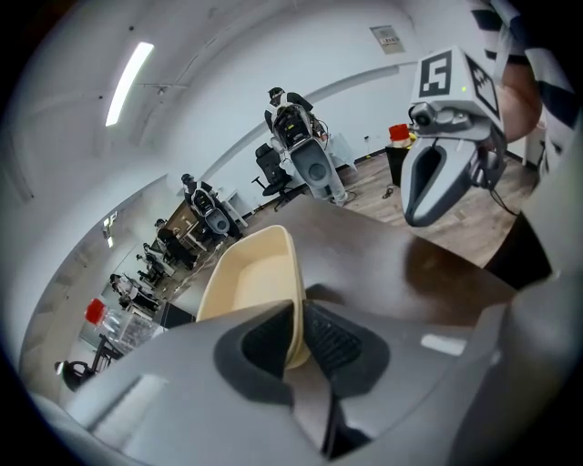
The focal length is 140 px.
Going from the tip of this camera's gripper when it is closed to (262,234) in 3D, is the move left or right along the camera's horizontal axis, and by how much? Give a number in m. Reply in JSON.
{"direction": "left", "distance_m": 0.051}

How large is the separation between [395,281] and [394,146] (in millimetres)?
1548

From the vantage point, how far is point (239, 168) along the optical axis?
263.9cm

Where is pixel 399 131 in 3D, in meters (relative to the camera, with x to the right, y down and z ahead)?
(0.993, -0.957, 0.938)

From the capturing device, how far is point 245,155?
8.062ft

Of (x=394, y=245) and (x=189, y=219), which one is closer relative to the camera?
(x=394, y=245)

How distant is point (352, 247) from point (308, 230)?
0.127 meters

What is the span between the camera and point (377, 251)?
0.199 metres

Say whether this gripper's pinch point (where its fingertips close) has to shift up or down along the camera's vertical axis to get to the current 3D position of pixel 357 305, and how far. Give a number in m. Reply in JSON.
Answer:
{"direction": "down", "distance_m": 0.044}

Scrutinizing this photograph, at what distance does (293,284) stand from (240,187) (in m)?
3.229

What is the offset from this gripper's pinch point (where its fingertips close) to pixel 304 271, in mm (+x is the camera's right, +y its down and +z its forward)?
(11, 21, 143)

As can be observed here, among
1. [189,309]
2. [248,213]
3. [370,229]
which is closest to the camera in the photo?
[370,229]

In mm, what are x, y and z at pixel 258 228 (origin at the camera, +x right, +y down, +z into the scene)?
(-135, -13, 506)

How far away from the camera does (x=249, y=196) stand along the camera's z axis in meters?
3.060

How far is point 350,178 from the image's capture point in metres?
2.089

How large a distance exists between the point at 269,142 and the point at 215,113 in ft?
3.874

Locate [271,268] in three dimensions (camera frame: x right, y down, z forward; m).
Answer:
(-0.031, 0.050, 0.184)

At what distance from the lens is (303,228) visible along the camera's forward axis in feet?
1.151

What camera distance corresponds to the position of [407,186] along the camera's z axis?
0.412 ft

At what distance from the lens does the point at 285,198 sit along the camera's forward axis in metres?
2.662

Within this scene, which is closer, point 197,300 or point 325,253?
point 325,253

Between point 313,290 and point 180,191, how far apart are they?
162.75 inches

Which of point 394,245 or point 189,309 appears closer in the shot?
point 394,245

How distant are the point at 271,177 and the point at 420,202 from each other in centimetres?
264.9

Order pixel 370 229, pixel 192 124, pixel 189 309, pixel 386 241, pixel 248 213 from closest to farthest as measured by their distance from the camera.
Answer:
pixel 386 241 < pixel 370 229 < pixel 189 309 < pixel 192 124 < pixel 248 213

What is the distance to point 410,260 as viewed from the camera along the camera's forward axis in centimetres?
15.9

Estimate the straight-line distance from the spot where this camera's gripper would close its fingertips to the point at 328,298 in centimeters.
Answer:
10.3
